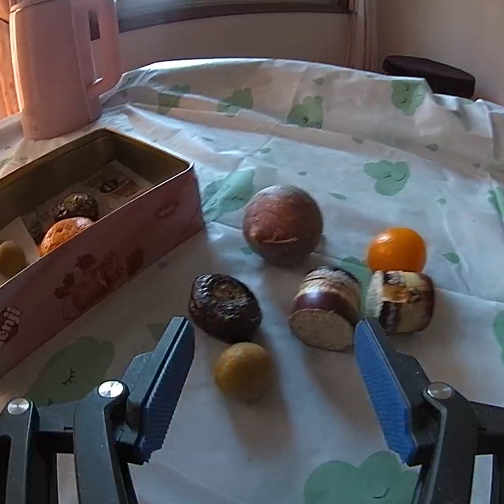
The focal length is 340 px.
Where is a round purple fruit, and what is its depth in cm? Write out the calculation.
Position in the image: (281, 223)
Edge pixels: (253, 196), (312, 252)
Size in the image = √((312 - 253)² + (252 - 196)²) = 81 px
Real size ≈ 4.7 cm
Depth = focal length · real size / size in the image = 340 · 4.7 / 81 = 19.7 cm
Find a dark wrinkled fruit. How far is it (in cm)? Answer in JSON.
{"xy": [224, 306], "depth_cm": 15.4}
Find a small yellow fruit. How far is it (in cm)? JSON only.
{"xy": [242, 371], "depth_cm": 13.1}
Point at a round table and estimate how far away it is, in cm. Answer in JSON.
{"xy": [432, 145], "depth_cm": 32.1}
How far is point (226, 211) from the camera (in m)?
0.246
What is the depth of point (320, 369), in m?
0.152
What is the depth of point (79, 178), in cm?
28.3
